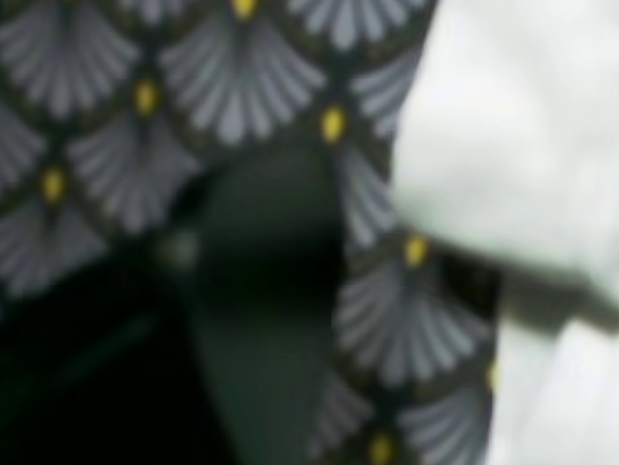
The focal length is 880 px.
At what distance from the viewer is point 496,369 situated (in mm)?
151

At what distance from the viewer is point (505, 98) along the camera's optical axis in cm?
12.6

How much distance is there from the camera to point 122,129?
185 mm

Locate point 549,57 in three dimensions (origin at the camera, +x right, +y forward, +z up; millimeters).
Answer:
(34, 124, 26)

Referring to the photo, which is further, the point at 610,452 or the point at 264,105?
the point at 264,105

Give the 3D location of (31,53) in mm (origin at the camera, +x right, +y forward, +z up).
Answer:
(-50, 194, 34)

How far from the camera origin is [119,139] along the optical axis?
186 millimetres

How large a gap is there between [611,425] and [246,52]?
92mm

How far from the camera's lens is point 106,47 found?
184 mm

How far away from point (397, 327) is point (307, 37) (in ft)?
0.175

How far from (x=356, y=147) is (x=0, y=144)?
0.077 meters

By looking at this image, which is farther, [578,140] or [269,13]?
[269,13]

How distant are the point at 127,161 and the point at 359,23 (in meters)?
0.055

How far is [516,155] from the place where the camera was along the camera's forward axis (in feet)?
0.413

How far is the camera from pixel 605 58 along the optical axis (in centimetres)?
12.1

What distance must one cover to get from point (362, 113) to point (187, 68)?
3.6cm

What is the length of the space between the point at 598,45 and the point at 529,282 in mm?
43

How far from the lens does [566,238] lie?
12.5cm

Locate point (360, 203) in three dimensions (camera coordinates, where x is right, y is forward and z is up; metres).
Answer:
(0.009, 0.160, 0.005)

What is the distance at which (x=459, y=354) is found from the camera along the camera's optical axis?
15.4 cm

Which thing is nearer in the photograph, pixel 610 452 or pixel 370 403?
pixel 610 452
